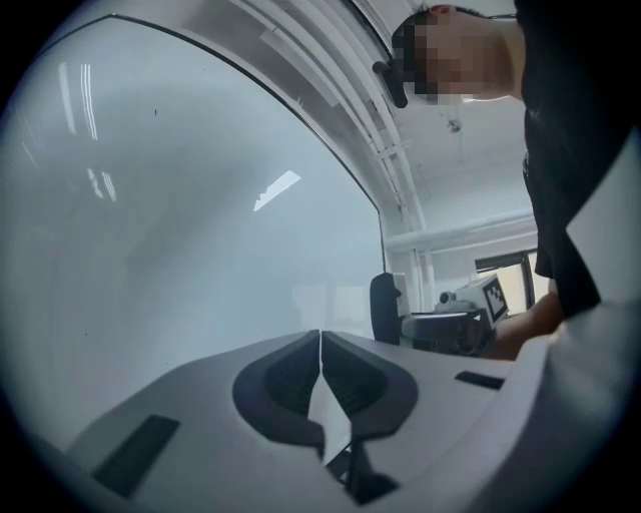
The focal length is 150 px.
(1) Give me the depth of the spot at pixel (x=249, y=280). Answer in m.
Solution: I'd say 0.174 m.
(2) Is the spot at pixel (x=360, y=202) more than 0.95 m from where the picture was taken?
Solution: no
(3) How far into the scene is the spot at pixel (x=397, y=254), counting from the camera (m)?
Solution: I'd estimate 2.181 m.
(4) How much farther than the spot at pixel (x=365, y=278) is the spot at pixel (x=417, y=203) from the camera (m)?
Solution: Around 1.331 m, I think.
(5) Next, the distance between the spot at pixel (x=249, y=280) and the spot at pixel (x=365, y=278). Answer in m.
Solution: ~0.363 m
(6) how far away is the spot at pixel (x=231, y=262) from the camera in this shot
Answer in m.
Solution: 0.160 m or so.
